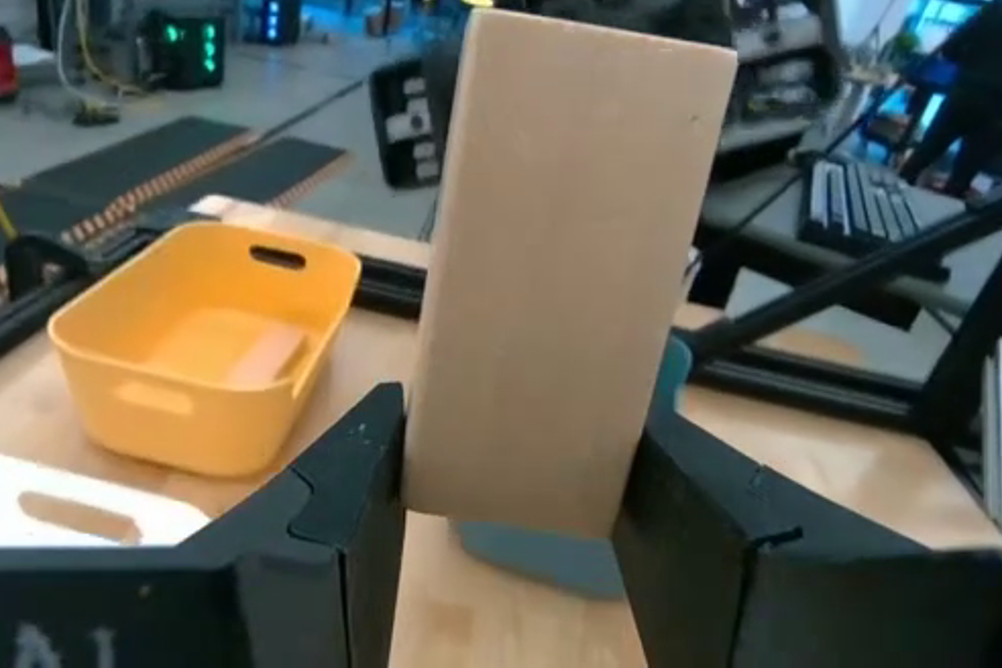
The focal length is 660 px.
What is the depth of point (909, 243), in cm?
50.2
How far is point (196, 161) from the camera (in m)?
3.225
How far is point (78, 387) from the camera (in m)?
0.362
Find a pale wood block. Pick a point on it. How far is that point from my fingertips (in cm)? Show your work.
Where the fingertips would meet: at (494, 423), depth ≈ 11.0 cm
Pale wood block: at (587, 100), depth ≈ 7.6 cm
Forward = object depth − fingertip depth = 7.6 − 11.0 = -3.4 cm
Right of the fingertips ≈ 0.8 cm
Down from the fingertips ≈ -4.3 cm
Distance = √(forward² + right² + down²) = √((-3.4)² + 0.8² + (-4.3)²) = 5.5 cm
